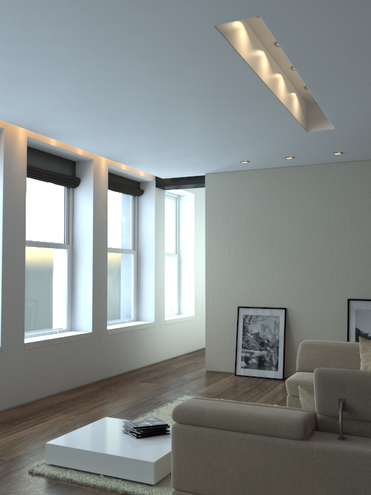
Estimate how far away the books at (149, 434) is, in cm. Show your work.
Edges: (123, 432), (169, 431)
Real size ≈ 36.8 cm
Apparent size = √((169 - 123)² + (432 - 431)²) = 46 px
Focal length ≈ 570 px
Distance = focal length × real size / apparent size = 570 × 36.8 / 46 = 456.0 cm
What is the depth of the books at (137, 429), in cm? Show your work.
Edges: (123, 427), (156, 430)
Real size ≈ 26.6 cm
Apparent size = √((156 - 123)² + (430 - 427)²) = 33 px
Distance = focal length × real size / apparent size = 570 × 26.6 / 33 = 459.5 cm
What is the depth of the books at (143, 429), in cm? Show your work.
Edges: (123, 428), (169, 428)
Real size ≈ 36.6 cm
Apparent size = 169 - 123 = 46 px
Distance = focal length × real size / apparent size = 570 × 36.6 / 46 = 453.5 cm
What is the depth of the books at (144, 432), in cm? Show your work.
Edges: (123, 432), (169, 431)
Real size ≈ 37.0 cm
Apparent size = √((169 - 123)² + (432 - 431)²) = 46 px
Distance = focal length × real size / apparent size = 570 × 37.0 / 46 = 458.5 cm
